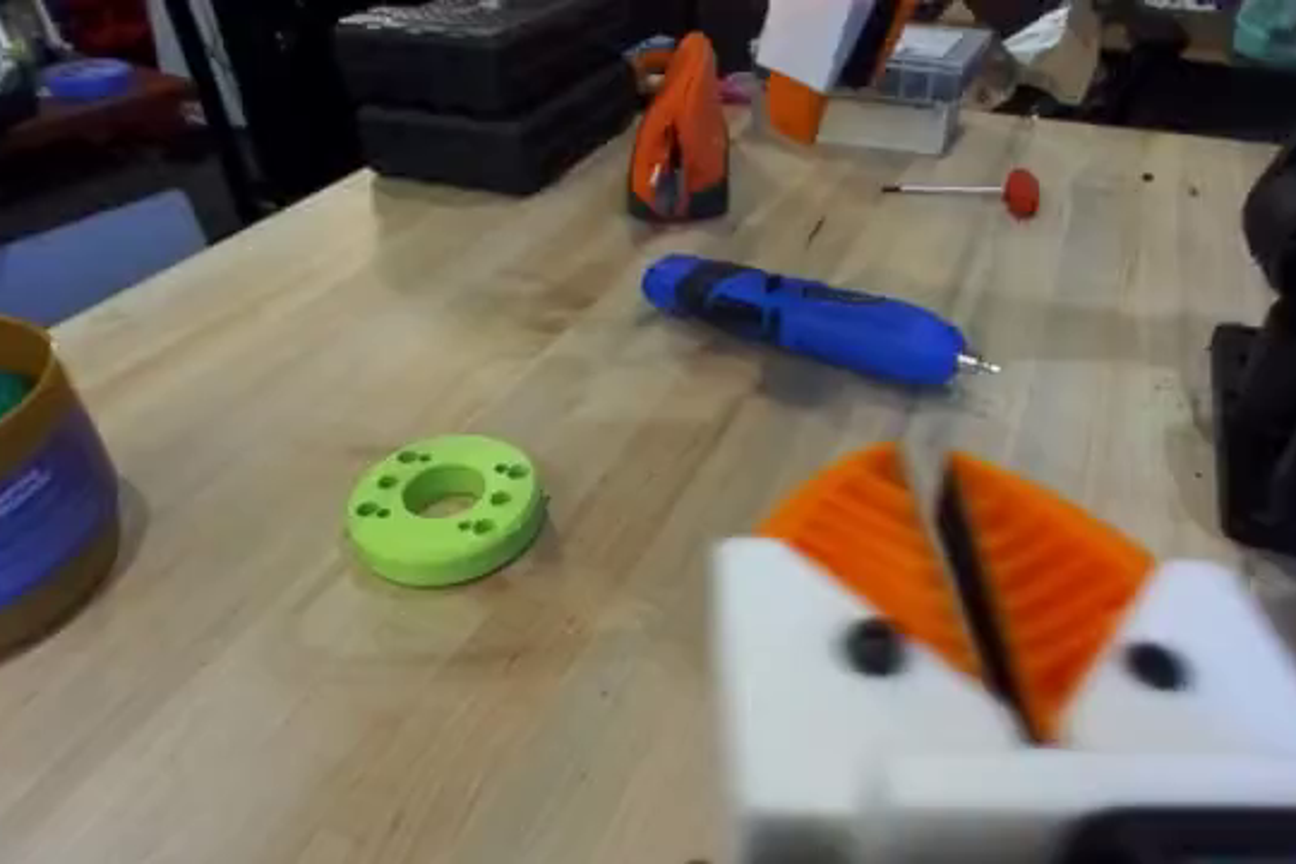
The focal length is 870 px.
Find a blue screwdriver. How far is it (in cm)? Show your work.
Location: (810, 318)
Endpoints: (800, 356), (820, 282)
Size in pixels = sqrt((820 - 800)**2 + (356 - 282)**2) = 77 px
Physical size ~ 4.5 cm
Distance = focal length * physical size / size in pixels = 870 * 4.5 / 77 = 50.8 cm
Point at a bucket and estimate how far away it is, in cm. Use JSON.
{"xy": [6, 514], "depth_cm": 32.9}
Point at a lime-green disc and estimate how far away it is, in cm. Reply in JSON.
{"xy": [445, 507], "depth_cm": 42.2}
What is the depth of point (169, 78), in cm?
139.2
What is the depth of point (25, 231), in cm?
136.9
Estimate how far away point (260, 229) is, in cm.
68.3
